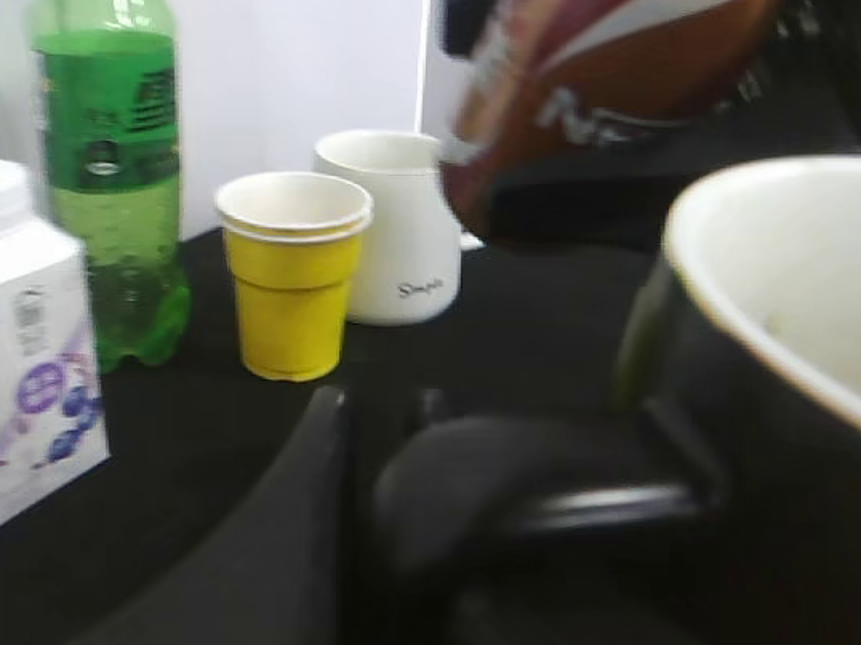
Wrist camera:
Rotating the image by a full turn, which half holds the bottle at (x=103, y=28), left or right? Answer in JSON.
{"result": "left"}
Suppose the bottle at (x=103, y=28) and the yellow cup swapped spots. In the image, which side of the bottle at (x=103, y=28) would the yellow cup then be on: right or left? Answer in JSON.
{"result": "left"}
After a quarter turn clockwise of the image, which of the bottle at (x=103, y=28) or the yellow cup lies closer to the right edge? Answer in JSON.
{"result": "the bottle"}
